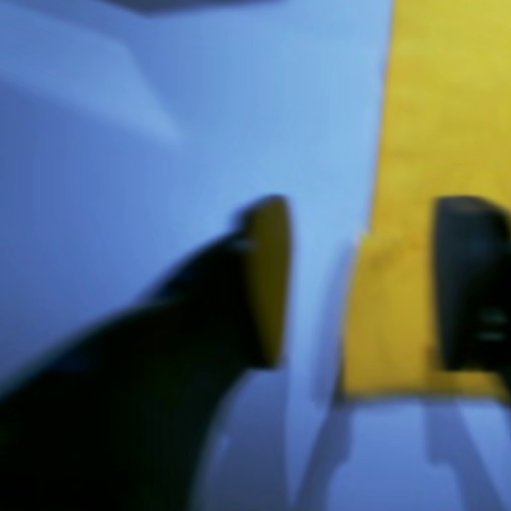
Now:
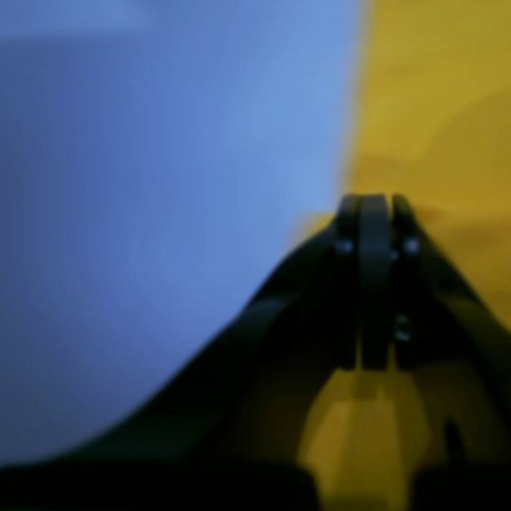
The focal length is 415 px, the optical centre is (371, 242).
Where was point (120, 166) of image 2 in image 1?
[127, 288]
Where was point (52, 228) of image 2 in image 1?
[40, 335]
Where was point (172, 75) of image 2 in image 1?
[187, 209]
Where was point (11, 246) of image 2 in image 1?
out of view
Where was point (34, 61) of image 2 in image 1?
[3, 113]
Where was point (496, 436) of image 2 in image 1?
on the gripper
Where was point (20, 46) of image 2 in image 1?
out of view
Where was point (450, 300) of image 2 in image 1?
on the gripper
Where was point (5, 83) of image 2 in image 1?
out of view
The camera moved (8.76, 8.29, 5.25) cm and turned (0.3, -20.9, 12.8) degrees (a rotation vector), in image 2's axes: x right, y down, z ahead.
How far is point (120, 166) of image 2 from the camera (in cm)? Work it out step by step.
In image 1: (127, 288)
Lens distortion: small
Corrected for the turn = (127, 288) rotated by (-0.3, 20.9, -12.8) degrees = (314, 315)
Shift in x = 314 - 120 = 194 px
Pixels from centre = 314 - 371 = -57 px
Depth = (focal length * move right - pixels from centre * move ahead) / shift = (415 * 8.76 - (-57) * 5.25) / 194 = (3635.4 - (-299.25)) / 194 = 3934.65 / 194 = 20.3 cm
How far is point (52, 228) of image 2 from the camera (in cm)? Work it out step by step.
In image 1: (40, 335)
Lens distortion: small
Corrected for the turn = (40, 335) rotated by (-0.3, 20.9, -12.8) degrees = (260, 365)
Shift in x = 260 - 52 = 208 px
Pixels from centre = 260 - 371 = -111 px
Depth = (focal length * move right - pixels from centre * move ahead) / shift = (415 * 8.76 - (-111) * 5.25) / 208 = (3635.4 - (-582.75)) / 208 = 4218.15 / 208 = 20.3 cm
